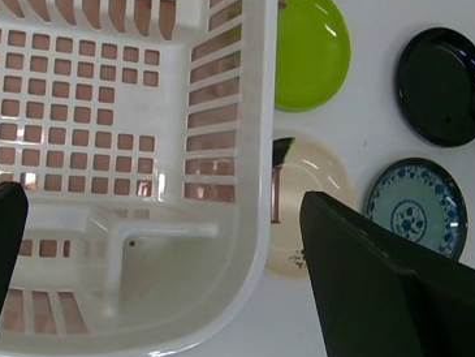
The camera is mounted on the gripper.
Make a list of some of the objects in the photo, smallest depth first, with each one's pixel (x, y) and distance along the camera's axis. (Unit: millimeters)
cream plate: [309, 166], 572 mm
blue patterned plate: [417, 199], 616 mm

